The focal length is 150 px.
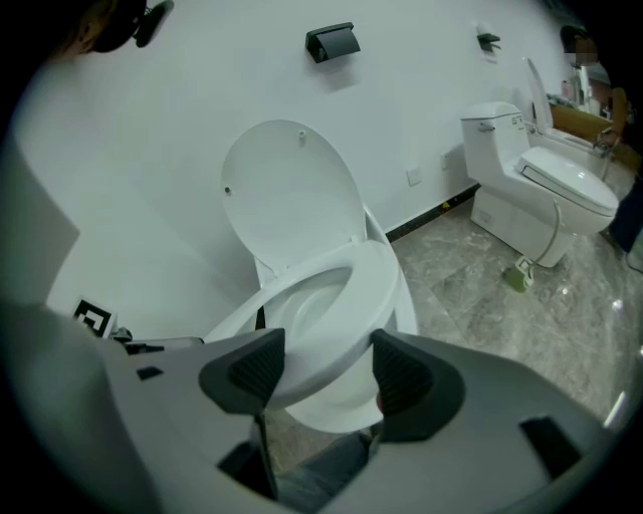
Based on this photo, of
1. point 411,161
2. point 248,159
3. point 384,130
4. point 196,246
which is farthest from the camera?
point 196,246

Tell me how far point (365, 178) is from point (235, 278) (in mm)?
970

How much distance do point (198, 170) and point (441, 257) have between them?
125.8 centimetres

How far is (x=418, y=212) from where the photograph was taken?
829 mm

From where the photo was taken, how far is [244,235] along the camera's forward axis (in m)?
0.425

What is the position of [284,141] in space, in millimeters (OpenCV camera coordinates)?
(-96, -272, 303)

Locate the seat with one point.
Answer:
[361,292]

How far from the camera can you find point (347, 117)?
494mm

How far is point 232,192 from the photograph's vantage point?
14.43 inches

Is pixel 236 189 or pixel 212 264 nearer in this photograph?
pixel 236 189

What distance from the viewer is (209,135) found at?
429 millimetres

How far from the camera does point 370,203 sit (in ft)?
2.473

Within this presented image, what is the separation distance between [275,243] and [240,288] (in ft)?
2.382

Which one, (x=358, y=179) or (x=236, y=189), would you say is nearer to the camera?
(x=236, y=189)

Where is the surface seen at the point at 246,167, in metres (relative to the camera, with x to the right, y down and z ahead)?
(-0.205, -0.231, 0.336)

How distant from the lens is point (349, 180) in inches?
13.07

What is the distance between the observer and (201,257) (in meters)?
0.756

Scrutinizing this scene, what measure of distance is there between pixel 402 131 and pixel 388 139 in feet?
0.285
